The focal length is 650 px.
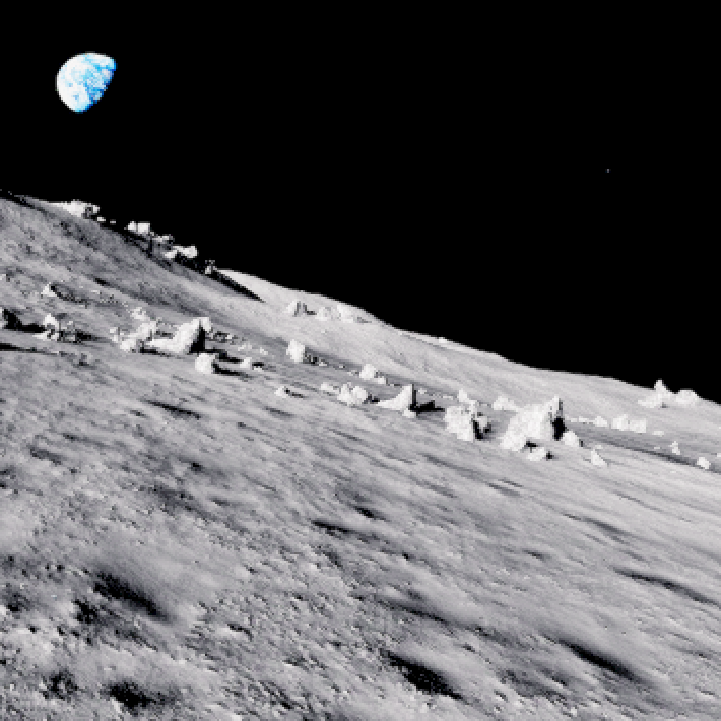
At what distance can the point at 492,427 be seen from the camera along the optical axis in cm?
2115

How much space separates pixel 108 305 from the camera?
4278 centimetres

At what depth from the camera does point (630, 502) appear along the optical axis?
43.4ft

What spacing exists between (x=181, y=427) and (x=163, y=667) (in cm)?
783

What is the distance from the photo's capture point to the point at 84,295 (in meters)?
45.1

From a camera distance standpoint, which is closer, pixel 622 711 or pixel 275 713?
pixel 275 713

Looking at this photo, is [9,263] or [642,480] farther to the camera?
[9,263]

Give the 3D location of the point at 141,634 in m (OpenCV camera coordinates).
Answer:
(-1.48, 1.91, 4.86)

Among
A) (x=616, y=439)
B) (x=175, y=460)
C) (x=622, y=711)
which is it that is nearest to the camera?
(x=622, y=711)

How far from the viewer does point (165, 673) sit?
4437 mm

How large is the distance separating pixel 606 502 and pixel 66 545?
10.2 m

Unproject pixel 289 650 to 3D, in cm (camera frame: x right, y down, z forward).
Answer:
(-48, 215, 500)

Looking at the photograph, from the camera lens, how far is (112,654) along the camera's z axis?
14.9 ft

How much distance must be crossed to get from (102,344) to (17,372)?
368 inches

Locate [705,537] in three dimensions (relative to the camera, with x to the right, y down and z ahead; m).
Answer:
(6.52, 3.35, 11.53)

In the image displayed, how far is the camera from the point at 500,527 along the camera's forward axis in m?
9.64

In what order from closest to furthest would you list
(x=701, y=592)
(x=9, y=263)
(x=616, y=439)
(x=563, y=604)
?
1. (x=563, y=604)
2. (x=701, y=592)
3. (x=616, y=439)
4. (x=9, y=263)

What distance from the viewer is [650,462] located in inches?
763

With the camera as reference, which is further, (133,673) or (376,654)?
(376,654)

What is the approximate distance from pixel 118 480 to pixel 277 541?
2.26 meters

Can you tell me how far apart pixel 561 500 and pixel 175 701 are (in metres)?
9.52

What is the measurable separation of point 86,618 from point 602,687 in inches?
159

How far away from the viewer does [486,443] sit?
17.5 metres
